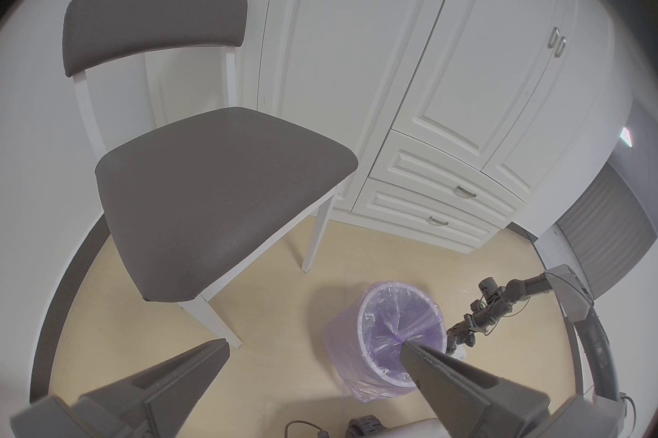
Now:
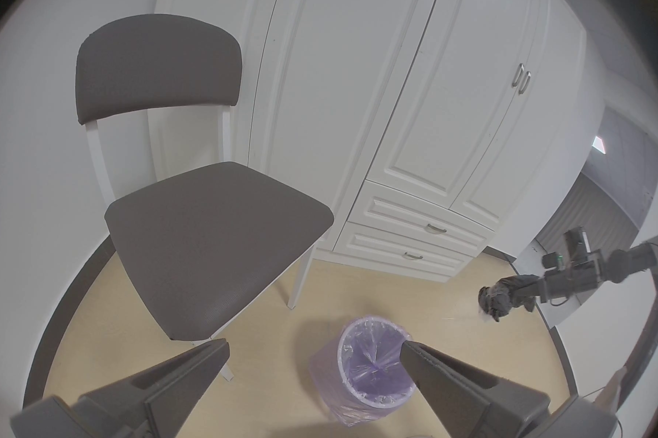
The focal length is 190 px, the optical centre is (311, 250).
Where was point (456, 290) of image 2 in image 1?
[479, 264]
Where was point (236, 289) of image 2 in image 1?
[232, 234]
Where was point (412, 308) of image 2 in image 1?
[433, 277]
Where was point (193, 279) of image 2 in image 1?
[178, 223]
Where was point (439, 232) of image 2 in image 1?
[468, 197]
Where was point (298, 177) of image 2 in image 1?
[314, 125]
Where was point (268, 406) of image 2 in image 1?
[278, 377]
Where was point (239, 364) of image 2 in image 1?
[248, 331]
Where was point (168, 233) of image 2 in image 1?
[156, 175]
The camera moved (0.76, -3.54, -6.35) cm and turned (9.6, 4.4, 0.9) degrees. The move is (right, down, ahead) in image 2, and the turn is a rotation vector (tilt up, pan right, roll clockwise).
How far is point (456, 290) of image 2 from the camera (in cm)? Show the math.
In image 1: (479, 264)
Lens distortion: too large to triangulate
Depth by eye: about 103.3 cm
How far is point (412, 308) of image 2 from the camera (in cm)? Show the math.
In image 1: (433, 277)
Lens distortion: too large to triangulate
Depth by eye: about 85.1 cm
